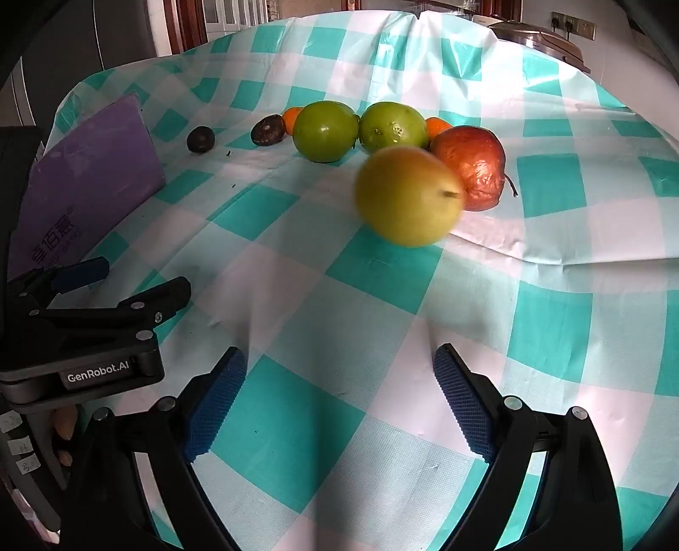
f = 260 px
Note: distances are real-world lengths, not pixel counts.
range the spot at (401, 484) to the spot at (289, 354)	0.079m.
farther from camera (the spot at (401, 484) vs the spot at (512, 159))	The spot at (512, 159).
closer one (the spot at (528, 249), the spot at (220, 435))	The spot at (220, 435).
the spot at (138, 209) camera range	0.204m.
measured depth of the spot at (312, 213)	0.179m.
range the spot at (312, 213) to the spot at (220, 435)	0.149m.
